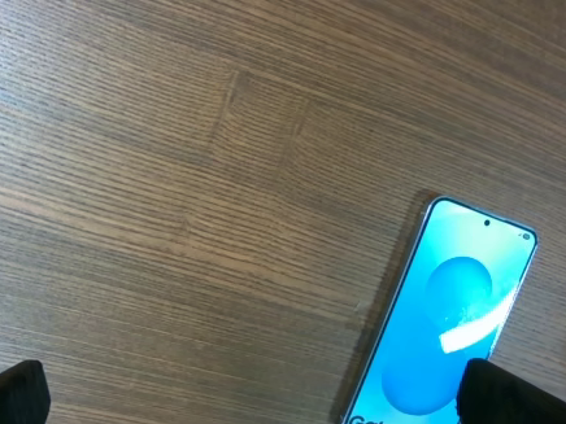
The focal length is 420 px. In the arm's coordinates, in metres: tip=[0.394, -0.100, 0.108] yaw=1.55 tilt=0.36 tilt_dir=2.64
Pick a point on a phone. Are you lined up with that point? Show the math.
Phone: at (471, 253)
Going straight down, the gripper lands at: (212, 267)
Gap right in the picture: about 0.142 m
Gap up in the picture: about 0.006 m
Picture right, in the arm's axes = (cos(yaw), sin(yaw)) = (cos(1.55), sin(1.55)) = (0.021, 1.000)
Picture up, in the arm's axes = (-sin(yaw), cos(yaw)) = (-1.000, 0.021)
Move = gap right * picture right + gap up * picture up = 0.142 * (0.021, 1.000) + 0.006 * (-1.000, 0.021) = (-0.003, 0.142) m
New position = tip + move = (0.394, -0.100) + (-0.003, 0.142) = (0.391, 0.042) m
Length of the move = sqrt((-0.003)^2 + 0.142^2) = 0.142 m
Lined up (within 0.02 m)? 0.142 >= 0.02, so no
